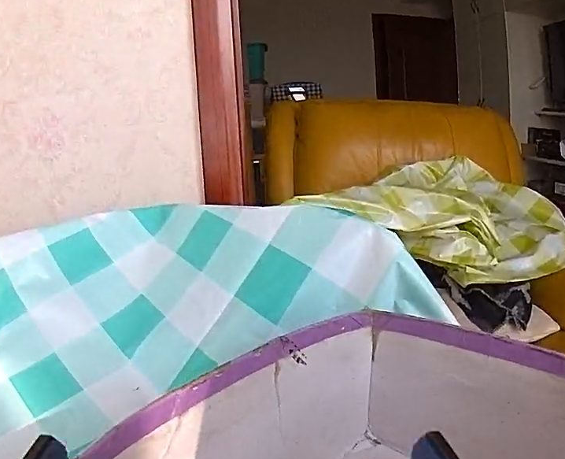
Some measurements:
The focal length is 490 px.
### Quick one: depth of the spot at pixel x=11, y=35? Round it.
About 71 centimeters from the camera.

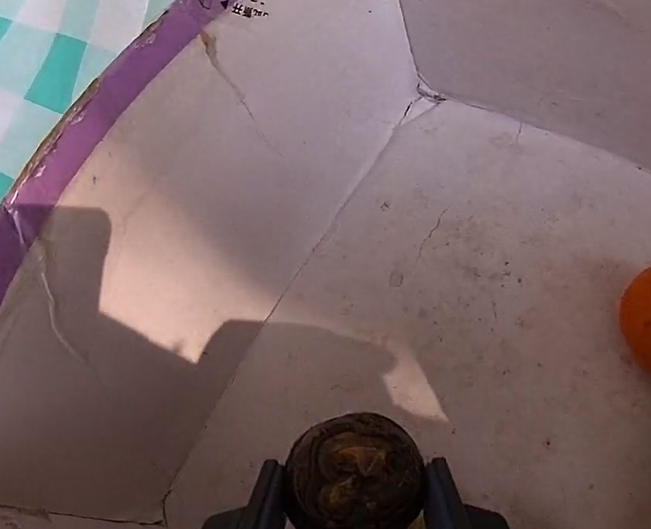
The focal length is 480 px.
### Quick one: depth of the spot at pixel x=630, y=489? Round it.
About 12 centimeters from the camera.

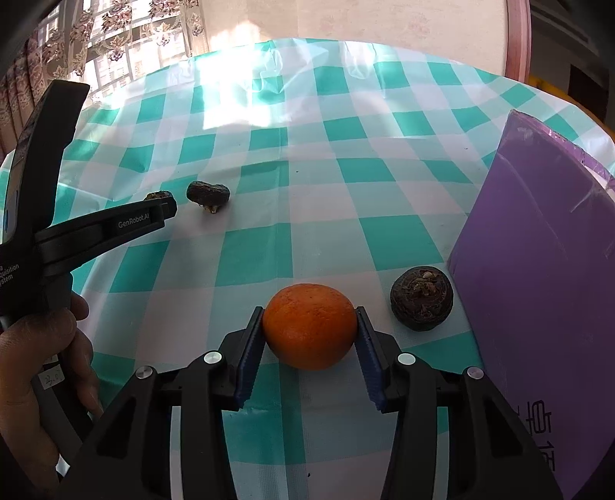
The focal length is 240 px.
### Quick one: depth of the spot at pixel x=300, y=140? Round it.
About 31 centimeters from the camera.

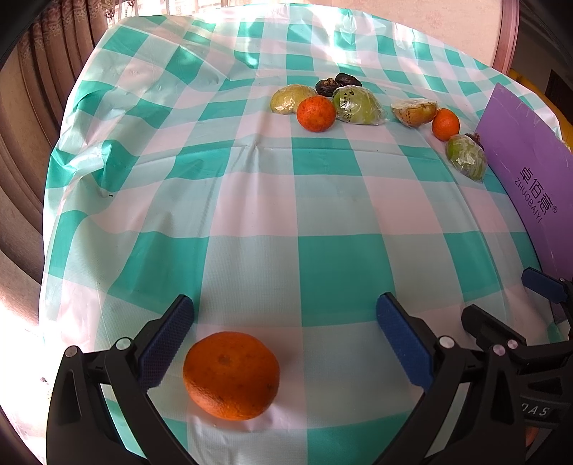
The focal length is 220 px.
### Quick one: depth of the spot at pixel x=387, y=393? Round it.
About 8 centimeters from the camera.

